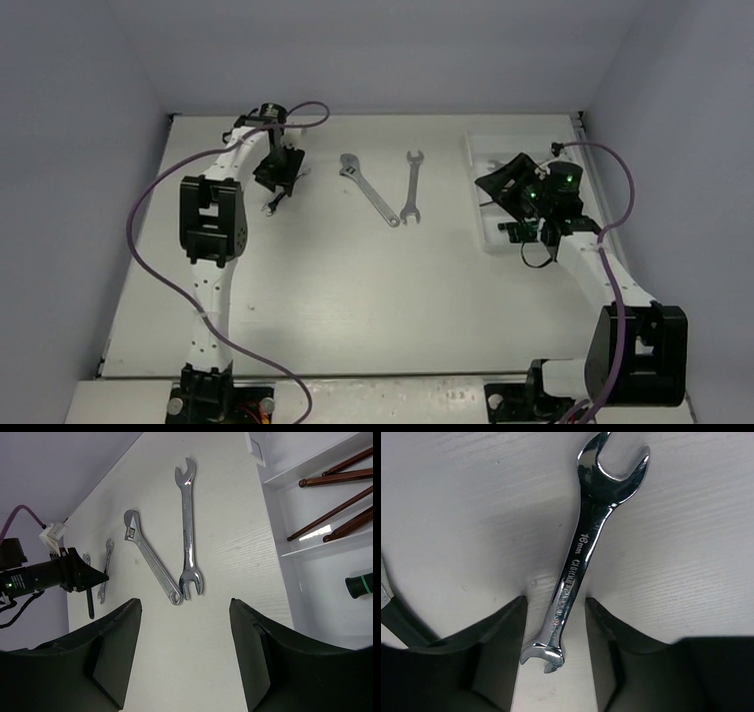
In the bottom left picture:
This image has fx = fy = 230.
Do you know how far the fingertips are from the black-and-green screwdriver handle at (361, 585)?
16.0 centimeters
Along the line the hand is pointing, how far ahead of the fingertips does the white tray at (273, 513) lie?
12.2 centimeters
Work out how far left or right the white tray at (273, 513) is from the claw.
9.3 centimeters right
